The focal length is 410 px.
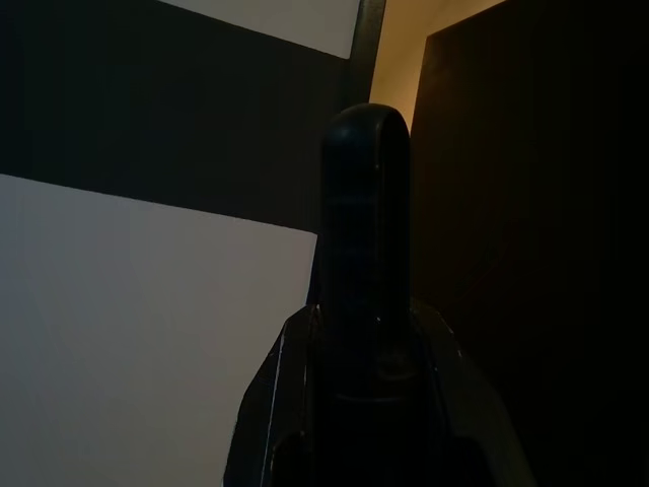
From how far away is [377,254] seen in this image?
70mm

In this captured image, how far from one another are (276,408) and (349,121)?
0.159 feet

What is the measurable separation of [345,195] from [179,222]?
327 mm

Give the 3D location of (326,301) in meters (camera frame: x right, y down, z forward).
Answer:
(0.000, 0.012, 0.074)

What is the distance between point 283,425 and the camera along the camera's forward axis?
61 mm

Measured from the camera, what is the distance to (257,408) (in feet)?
0.21

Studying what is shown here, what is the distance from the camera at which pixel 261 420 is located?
0.205ft

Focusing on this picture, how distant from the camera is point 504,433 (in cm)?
6.0

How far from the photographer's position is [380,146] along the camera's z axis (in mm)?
69

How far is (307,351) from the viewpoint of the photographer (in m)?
0.07

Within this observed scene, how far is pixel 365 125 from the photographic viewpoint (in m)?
0.07

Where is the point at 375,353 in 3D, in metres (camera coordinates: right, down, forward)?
(0.009, 0.021, 0.072)

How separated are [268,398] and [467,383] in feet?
0.11

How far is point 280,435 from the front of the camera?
0.06 metres

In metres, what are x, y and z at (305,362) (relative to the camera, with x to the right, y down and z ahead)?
(-0.003, 0.022, 0.072)
